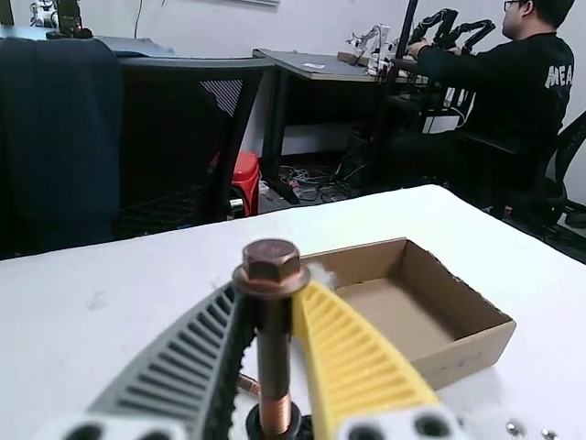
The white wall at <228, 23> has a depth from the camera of 83.5in.
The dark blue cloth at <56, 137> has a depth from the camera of 17.1in.
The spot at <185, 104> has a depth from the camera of 23.8in.
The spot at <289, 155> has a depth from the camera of 95.7in.
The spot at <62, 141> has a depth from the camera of 17.3in.
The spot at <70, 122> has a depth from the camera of 17.2in.
